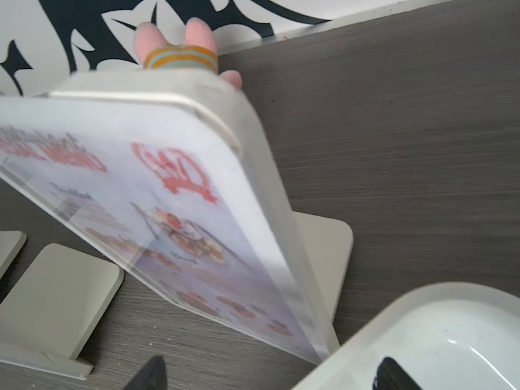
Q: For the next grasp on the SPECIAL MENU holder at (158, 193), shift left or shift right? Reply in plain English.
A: With respect to the fingers, the SPECIAL MENU holder at (158, 193) is located on the left.
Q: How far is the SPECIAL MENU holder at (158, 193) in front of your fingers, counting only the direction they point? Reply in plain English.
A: To be level with the SPECIAL MENU holder at (158, 193), the gripper must still advance 2.0 cm.
